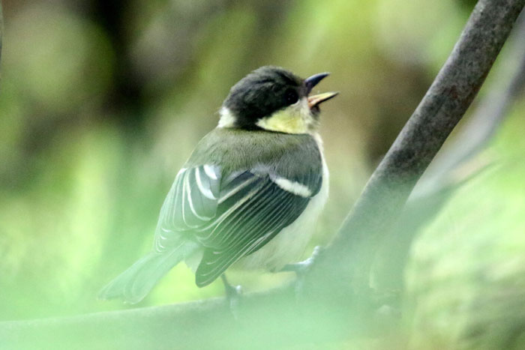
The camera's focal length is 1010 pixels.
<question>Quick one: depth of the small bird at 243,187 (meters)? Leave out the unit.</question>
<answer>0.349</answer>
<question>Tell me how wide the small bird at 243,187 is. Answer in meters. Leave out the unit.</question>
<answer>0.051</answer>
